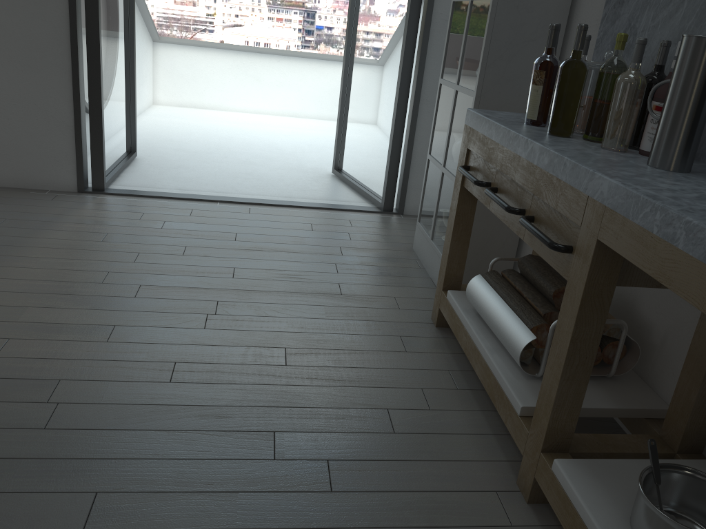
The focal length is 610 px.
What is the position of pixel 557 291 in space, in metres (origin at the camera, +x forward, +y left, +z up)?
(2.10, -0.70, -0.16)

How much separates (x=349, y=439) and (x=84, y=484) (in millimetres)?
770

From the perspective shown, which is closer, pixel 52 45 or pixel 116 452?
pixel 116 452

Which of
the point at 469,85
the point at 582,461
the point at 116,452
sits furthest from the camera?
the point at 469,85

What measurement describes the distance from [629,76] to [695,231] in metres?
0.78

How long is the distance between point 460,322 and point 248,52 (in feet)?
19.8

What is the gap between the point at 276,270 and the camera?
10.3 ft

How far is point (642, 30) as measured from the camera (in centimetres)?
215

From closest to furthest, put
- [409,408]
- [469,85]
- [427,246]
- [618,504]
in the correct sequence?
[618,504]
[409,408]
[427,246]
[469,85]

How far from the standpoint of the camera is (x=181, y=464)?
1.76m

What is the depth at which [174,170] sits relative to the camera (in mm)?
4773

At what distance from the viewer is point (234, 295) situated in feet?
9.24

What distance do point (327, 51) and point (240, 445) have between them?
19.1 meters

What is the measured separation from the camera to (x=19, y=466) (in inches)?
66.1

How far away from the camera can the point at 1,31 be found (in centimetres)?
361

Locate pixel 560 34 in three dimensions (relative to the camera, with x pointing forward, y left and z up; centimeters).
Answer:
(271, -92, 94)

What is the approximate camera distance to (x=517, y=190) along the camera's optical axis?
1.98 m

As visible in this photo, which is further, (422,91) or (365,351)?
(422,91)

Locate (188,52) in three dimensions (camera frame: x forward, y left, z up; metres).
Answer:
(7.44, 2.00, 2.37)

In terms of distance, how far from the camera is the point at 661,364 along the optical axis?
1979 mm

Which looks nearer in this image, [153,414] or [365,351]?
[153,414]

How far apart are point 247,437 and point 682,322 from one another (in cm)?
140

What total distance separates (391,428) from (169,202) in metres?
2.56
